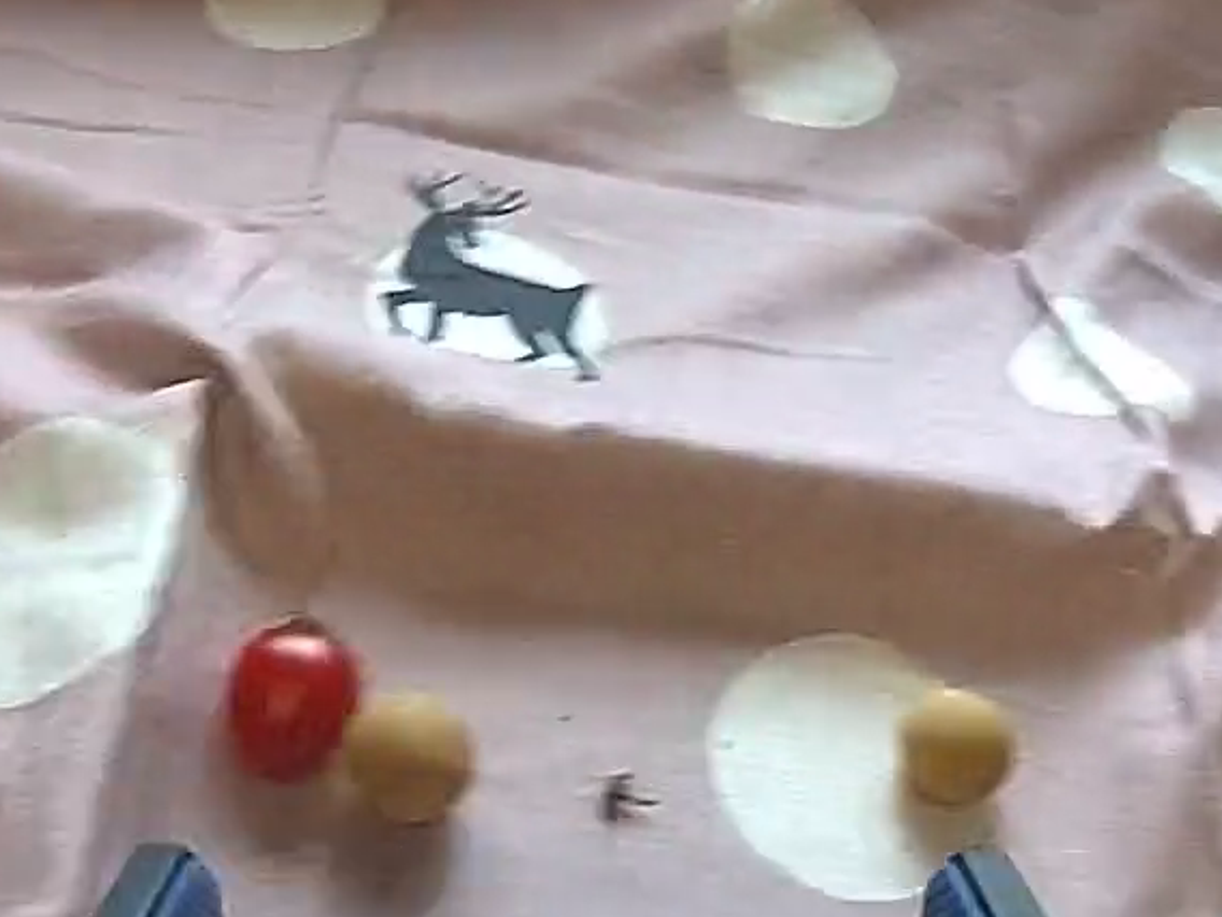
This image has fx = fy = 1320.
Do you see a pink spotted cloth anywhere? (Y/N) Answer: Y
At which pixel can you see a small tan fruit, and how far away, in centimeters? (Use 'null' if it's out of view.) Answer: 407,758, 24 centimeters
